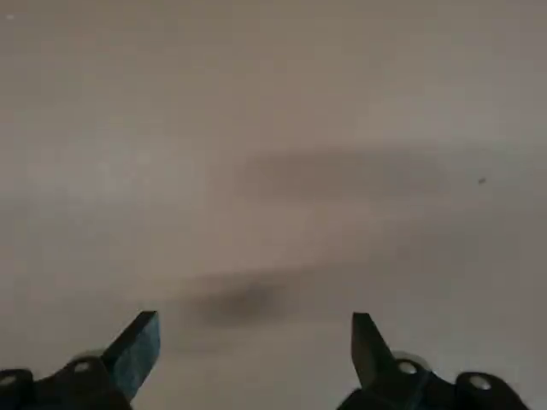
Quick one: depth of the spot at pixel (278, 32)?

0.192 meters

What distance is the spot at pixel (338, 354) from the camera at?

0.214 meters

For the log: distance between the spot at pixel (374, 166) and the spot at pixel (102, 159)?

0.164 meters

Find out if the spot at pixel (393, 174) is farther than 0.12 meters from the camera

Yes

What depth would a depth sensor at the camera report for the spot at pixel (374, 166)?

0.202 meters

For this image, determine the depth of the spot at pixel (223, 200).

0.201 meters

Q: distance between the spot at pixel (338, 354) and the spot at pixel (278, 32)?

0.202 meters

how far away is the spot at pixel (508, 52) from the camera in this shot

0.198 meters

